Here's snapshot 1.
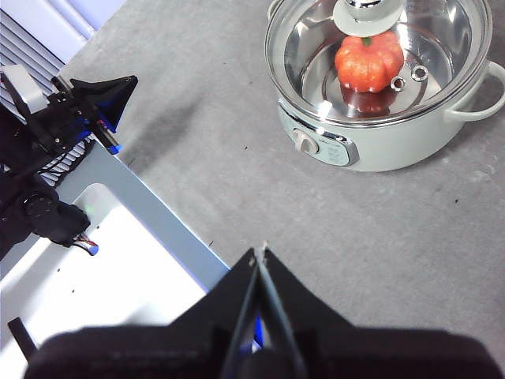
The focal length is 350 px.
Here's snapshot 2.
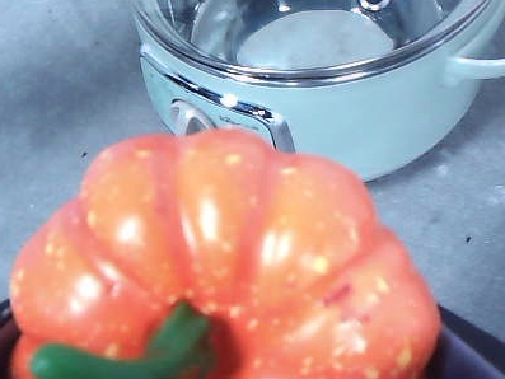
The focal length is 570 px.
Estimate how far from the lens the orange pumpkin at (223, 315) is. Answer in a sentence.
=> The depth of the orange pumpkin at (223, 315) is 8.8 centimeters.
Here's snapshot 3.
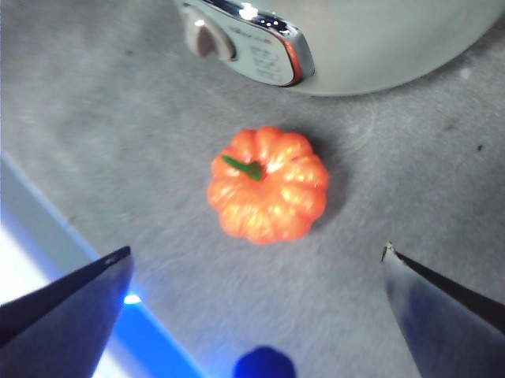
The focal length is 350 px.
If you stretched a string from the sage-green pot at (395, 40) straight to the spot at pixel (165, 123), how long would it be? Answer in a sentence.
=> As the crow flies, the sage-green pot at (395, 40) to the spot at pixel (165, 123) is 19.5 centimeters.
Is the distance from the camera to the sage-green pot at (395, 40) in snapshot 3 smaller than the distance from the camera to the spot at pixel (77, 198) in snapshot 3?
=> yep
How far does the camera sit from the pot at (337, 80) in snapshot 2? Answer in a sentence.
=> The z-distance from the camera to the pot at (337, 80) in snapshot 2 is 31.4 centimeters.
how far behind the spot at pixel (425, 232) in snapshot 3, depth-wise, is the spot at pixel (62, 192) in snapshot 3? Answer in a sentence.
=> The additional distance from the camera to the spot at pixel (62, 192) in snapshot 3, beyond the spot at pixel (425, 232) in snapshot 3, is 6.7 centimeters.
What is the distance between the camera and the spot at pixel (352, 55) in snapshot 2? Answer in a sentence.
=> The depth of the spot at pixel (352, 55) in snapshot 2 is 47.4 centimeters.
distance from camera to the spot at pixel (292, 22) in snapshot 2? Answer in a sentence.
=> The spot at pixel (292, 22) in snapshot 2 is at a depth of 50.2 centimeters.
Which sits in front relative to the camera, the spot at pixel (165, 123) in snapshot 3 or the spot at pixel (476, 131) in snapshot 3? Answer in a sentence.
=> Out of the spot at pixel (165, 123) in snapshot 3 and the spot at pixel (476, 131) in snapshot 3, closest to the camera is the spot at pixel (476, 131) in snapshot 3.
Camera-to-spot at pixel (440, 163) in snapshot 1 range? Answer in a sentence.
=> The spot at pixel (440, 163) in snapshot 1 is at a depth of 46.5 centimeters.
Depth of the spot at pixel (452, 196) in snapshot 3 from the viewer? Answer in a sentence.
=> The z-distance from the camera to the spot at pixel (452, 196) in snapshot 3 is 25.1 centimeters.
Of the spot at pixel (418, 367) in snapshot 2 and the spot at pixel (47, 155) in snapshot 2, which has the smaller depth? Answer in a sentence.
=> Comparing the spot at pixel (418, 367) in snapshot 2 with the spot at pixel (47, 155) in snapshot 2, the nearer to the camera is the spot at pixel (418, 367) in snapshot 2.
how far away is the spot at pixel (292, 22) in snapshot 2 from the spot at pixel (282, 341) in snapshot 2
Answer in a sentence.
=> Going straight from the spot at pixel (282, 341) in snapshot 2 to the spot at pixel (292, 22) in snapshot 2 covers 44.9 centimeters.
